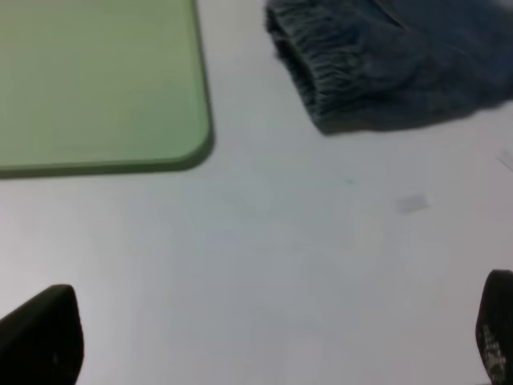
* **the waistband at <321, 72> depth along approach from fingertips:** 291 mm
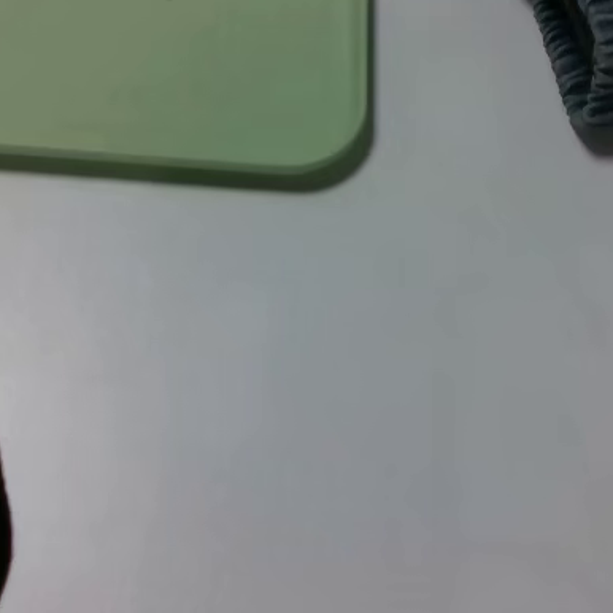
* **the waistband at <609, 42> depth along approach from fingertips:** 281 mm
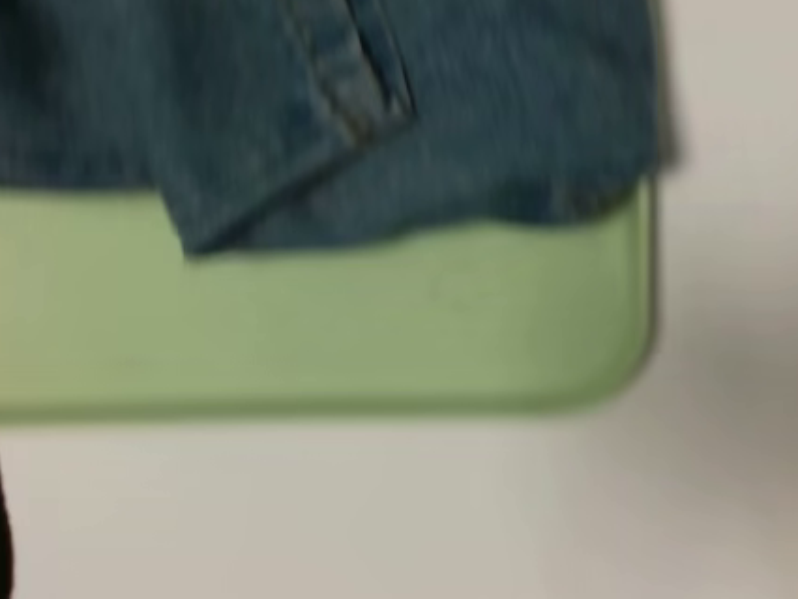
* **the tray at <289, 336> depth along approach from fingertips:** 219 mm
